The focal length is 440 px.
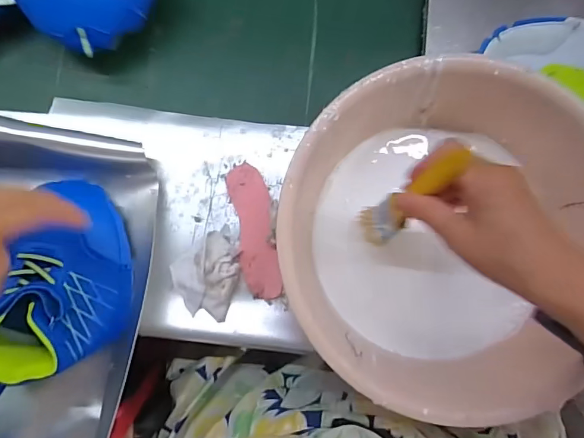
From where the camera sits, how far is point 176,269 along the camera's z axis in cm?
48.0

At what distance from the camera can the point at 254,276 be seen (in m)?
0.491

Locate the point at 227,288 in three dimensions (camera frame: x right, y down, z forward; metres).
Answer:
(-0.070, 0.075, 0.476)

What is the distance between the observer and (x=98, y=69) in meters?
0.553

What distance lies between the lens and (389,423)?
433mm

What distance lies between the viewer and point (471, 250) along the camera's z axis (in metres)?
0.313

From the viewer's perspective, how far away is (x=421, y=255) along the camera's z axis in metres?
0.446

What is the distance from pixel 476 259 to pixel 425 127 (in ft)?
0.682

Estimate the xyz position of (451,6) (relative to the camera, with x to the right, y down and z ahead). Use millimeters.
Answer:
(192, -256, 530)

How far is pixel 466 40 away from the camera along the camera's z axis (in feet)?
1.775

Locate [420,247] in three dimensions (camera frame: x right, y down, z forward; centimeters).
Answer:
(13.0, 2.8, 44.4)

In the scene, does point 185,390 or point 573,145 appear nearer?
point 573,145

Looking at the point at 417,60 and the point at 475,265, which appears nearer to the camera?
the point at 475,265

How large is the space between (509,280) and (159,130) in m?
0.399

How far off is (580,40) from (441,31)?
149mm

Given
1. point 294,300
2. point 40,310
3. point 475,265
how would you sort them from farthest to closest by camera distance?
1. point 40,310
2. point 294,300
3. point 475,265

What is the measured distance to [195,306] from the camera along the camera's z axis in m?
0.480

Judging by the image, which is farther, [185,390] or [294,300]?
[185,390]

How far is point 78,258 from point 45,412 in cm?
16.7

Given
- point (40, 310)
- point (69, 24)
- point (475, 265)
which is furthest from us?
point (69, 24)

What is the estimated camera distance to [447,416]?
362 millimetres

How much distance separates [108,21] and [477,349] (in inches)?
21.42

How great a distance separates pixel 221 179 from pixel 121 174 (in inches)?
4.27
